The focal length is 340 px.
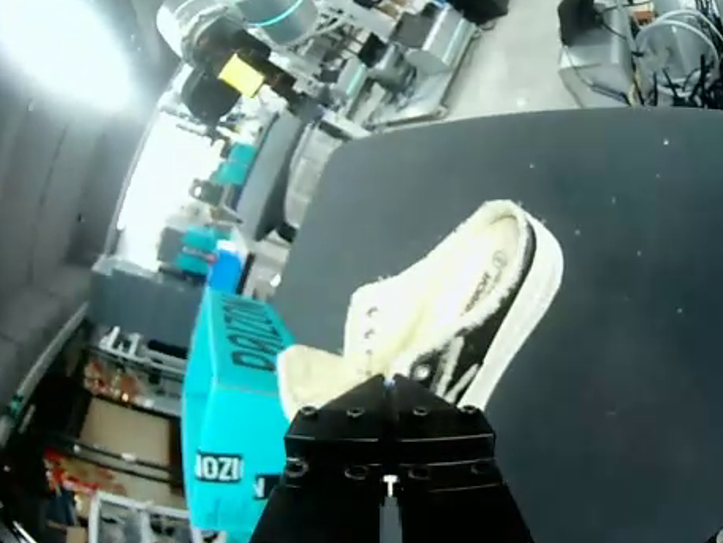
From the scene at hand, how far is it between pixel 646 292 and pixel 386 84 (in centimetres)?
242.8

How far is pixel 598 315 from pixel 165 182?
5.84 metres

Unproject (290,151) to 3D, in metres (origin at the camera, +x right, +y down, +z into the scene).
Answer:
(-0.293, -0.480, 1.267)

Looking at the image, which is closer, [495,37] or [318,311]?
[318,311]

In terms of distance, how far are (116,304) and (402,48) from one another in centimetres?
225.1

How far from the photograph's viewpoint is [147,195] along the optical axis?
15.212 ft

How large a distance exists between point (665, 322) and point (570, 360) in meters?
0.07

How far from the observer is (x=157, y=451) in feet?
9.53

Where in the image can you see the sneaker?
[461,306]

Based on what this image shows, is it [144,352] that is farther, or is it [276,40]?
[144,352]

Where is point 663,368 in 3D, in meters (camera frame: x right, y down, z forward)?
(0.171, 0.058, 0.127)

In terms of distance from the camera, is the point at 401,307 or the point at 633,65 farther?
the point at 633,65

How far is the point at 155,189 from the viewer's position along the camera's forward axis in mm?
4663

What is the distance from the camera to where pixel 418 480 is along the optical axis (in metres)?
0.07

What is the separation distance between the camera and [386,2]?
175.0 centimetres

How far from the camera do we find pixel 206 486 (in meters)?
0.34

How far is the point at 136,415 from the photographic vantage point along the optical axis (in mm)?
3093

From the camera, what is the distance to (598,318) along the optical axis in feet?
0.57
